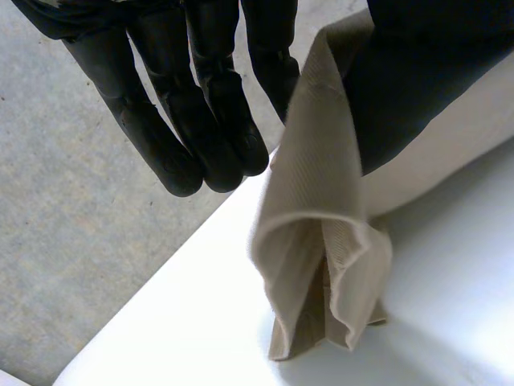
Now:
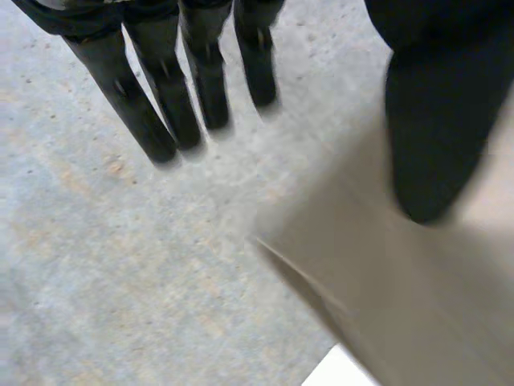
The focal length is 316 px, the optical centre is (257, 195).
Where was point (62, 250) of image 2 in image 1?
out of view
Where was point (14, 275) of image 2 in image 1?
out of view
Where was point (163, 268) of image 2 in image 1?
[37, 178]
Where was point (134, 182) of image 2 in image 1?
[1, 98]
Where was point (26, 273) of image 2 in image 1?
out of view
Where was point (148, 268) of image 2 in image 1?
[22, 178]
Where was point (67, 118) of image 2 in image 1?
out of view
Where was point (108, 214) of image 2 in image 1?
out of view
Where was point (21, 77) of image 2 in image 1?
out of view
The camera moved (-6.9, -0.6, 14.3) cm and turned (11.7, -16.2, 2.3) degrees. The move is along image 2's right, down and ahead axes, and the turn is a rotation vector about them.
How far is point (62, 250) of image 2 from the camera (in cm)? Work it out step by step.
Same point in image 1: out of view, so can't triangulate
Depth by eye: about 42.1 cm
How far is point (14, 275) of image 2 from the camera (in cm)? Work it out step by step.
Same point in image 1: out of view, so can't triangulate
Depth by eye: about 41.0 cm
